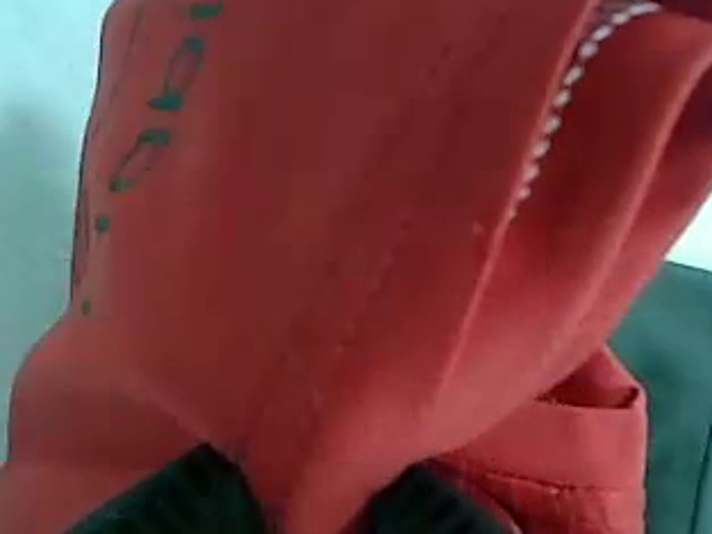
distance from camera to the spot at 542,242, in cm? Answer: approximately 11.6 centimetres
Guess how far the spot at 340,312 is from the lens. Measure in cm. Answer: approximately 11.3 centimetres
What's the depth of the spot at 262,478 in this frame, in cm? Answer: approximately 11.8 centimetres
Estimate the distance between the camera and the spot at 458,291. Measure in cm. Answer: approximately 10.8 centimetres
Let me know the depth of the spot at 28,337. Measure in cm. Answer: approximately 27.1 centimetres
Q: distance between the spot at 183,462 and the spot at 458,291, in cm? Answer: approximately 3.9 centimetres
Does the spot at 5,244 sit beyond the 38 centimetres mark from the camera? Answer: no
